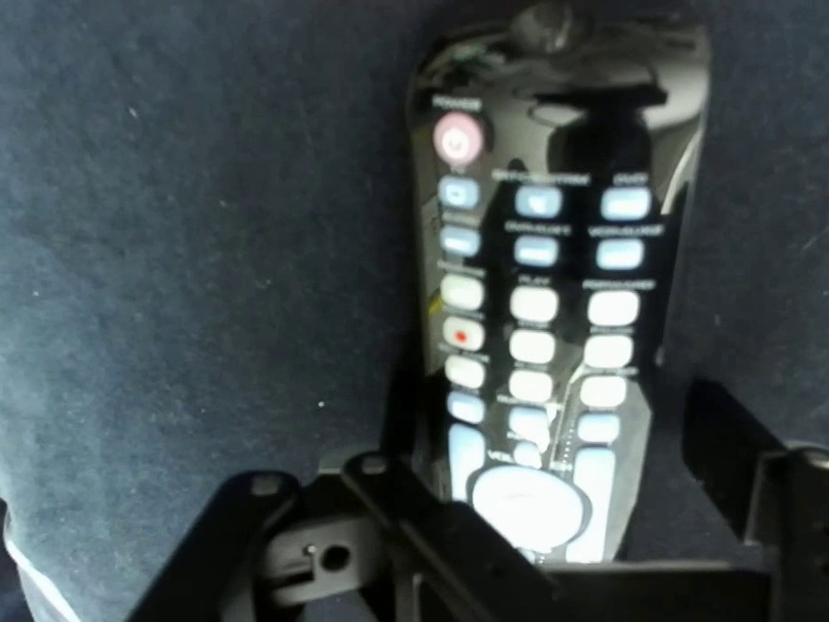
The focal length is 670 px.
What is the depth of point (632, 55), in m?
0.10
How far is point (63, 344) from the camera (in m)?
0.16
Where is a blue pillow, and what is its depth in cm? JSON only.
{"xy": [214, 228], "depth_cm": 13.9}
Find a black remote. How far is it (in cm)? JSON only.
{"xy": [549, 300], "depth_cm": 12.1}
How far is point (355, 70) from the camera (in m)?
0.12
